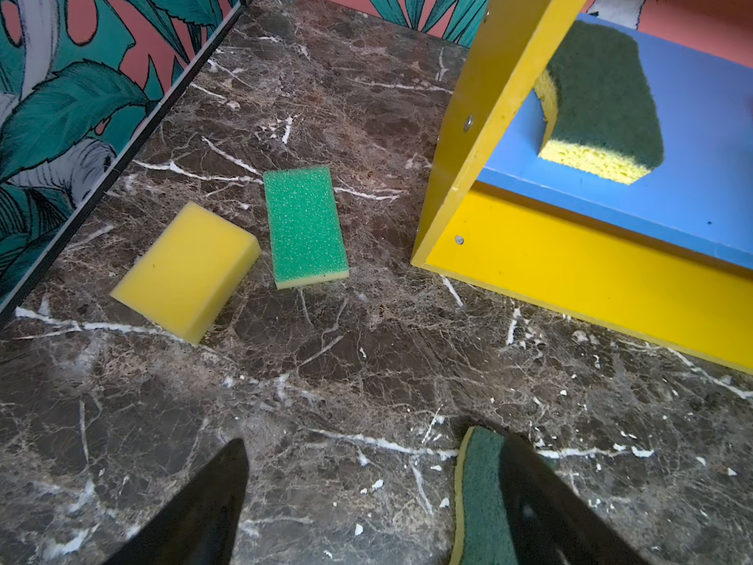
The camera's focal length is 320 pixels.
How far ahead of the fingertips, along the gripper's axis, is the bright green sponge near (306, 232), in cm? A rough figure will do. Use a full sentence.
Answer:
Only counting the approach direction, the bright green sponge near (306, 232) is forward of the fingertip plane by 23 centimetres.
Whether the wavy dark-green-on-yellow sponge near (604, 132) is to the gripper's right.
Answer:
yep
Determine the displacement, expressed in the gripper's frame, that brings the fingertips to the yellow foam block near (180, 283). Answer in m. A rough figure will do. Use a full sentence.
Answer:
Using the gripper's own axes, the move from the fingertips to the yellow foam block near (180, 283) is 0.15 metres left, 0.04 metres down and 0.17 metres forward.
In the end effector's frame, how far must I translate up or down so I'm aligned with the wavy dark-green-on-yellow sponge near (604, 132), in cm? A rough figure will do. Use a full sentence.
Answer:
The TCP, moving up or down in the gripper's frame to center on the wavy dark-green-on-yellow sponge near (604, 132), needs to go 7 centimetres up.
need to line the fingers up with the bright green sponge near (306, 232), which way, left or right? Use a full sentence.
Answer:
To center on the bright green sponge near (306, 232), the arm must translate left.
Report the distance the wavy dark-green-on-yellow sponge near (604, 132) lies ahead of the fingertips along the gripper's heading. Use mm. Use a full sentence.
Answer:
The fingertips would come level with the wavy dark-green-on-yellow sponge near (604, 132) after a forward move of 141 millimetres.
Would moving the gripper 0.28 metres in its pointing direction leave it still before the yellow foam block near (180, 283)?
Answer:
nope
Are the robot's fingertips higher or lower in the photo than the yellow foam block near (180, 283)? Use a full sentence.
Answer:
The robot's fingertips are lower in the photo.
